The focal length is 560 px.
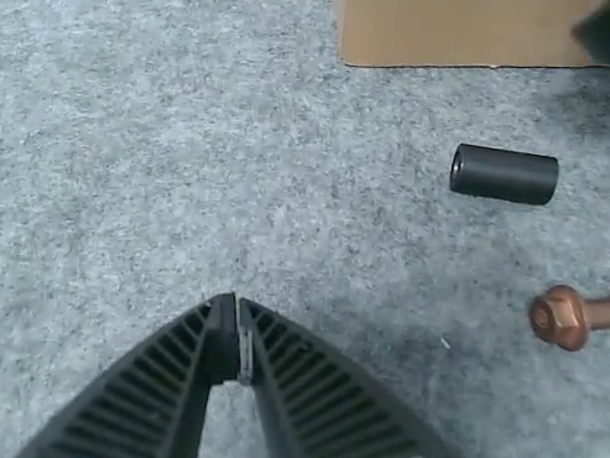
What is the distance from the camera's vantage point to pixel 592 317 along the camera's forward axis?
0.603ft

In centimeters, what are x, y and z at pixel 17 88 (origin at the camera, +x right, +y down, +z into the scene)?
(-12.9, -6.3, 24.4)

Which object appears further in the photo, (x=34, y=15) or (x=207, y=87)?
(x=34, y=15)

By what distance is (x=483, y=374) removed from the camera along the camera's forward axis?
7.29 inches

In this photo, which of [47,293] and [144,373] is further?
[47,293]

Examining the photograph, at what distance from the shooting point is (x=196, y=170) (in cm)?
22.3

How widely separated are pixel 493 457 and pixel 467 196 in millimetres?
93

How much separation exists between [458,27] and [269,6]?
9.4cm

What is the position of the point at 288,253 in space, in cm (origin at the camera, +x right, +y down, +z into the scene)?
(-0.6, 0.9, 20.5)

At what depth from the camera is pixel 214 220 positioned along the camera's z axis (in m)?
0.211

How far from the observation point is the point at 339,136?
0.233 m

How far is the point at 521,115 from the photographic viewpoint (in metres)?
0.240

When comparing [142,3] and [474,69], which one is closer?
[474,69]

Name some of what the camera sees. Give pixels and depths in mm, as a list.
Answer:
- loose sleeve (504, 173): 207 mm
- cardboard box (458, 3): 227 mm
- bolt (593, 316): 184 mm

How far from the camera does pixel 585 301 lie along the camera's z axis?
0.189 m

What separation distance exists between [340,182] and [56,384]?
12.4cm

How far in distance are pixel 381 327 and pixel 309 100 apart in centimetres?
10.5

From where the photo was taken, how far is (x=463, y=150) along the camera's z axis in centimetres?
21.1
